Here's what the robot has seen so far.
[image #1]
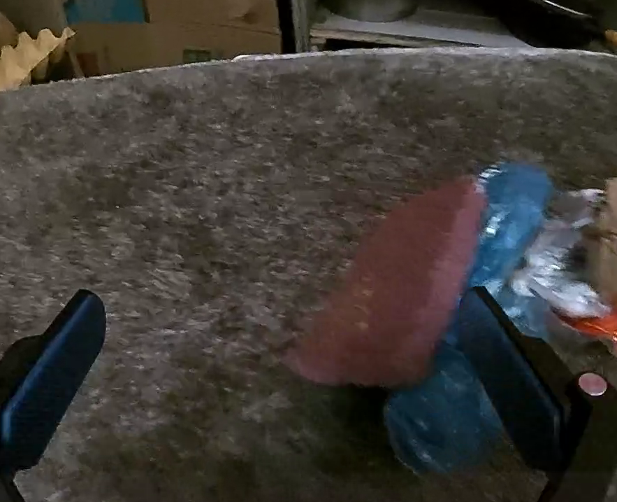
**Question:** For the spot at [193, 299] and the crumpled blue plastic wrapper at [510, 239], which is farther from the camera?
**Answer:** The spot at [193, 299].

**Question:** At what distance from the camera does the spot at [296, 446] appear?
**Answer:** Roughly 14.0 cm.

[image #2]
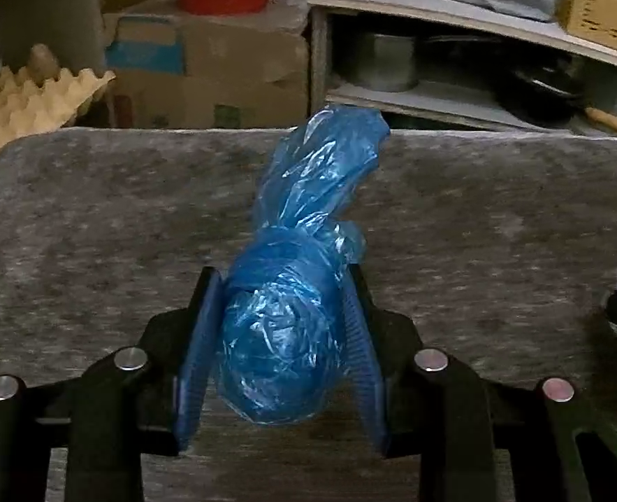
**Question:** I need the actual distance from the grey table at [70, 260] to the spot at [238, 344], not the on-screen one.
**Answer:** Roughly 20.5 cm.

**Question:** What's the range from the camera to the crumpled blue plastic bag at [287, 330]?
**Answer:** Roughly 11.2 cm.

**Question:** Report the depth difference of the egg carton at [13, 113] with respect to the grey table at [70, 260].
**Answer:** Roughly 24.9 cm.

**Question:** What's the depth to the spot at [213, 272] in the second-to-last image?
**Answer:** Roughly 18.3 cm.

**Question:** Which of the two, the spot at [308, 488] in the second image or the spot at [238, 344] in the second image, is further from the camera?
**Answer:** The spot at [308, 488] in the second image.

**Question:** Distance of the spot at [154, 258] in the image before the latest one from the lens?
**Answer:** Roughly 18.6 cm.

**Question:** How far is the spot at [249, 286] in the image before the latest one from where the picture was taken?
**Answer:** Roughly 17.9 cm.

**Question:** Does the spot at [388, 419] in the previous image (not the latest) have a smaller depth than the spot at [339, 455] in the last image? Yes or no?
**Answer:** Yes.

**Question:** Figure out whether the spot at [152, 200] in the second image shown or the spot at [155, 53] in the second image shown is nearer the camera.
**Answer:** The spot at [152, 200] in the second image shown.

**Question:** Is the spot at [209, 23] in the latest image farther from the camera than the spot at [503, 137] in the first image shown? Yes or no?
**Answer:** Yes.

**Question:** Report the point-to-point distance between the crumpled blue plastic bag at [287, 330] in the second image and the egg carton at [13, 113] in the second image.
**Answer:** Roughly 62.2 cm.

